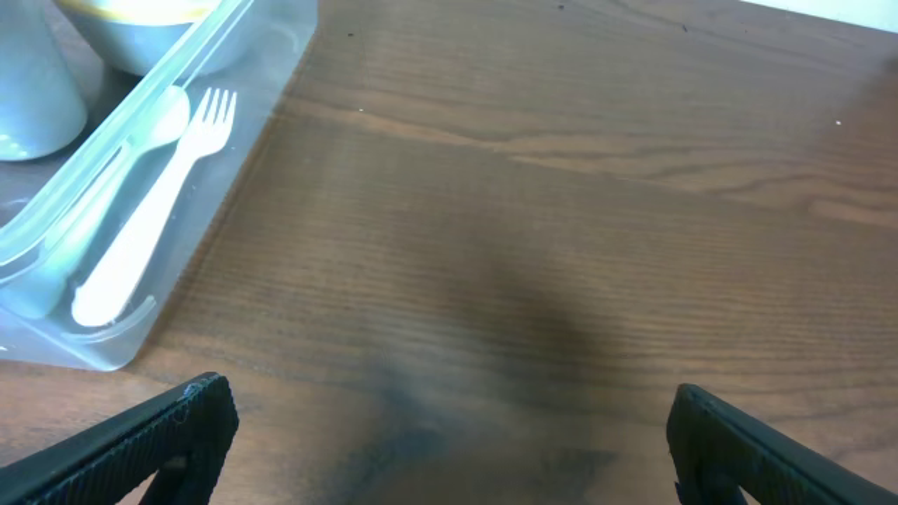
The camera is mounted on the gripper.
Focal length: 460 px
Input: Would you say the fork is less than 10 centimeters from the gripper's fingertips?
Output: nope
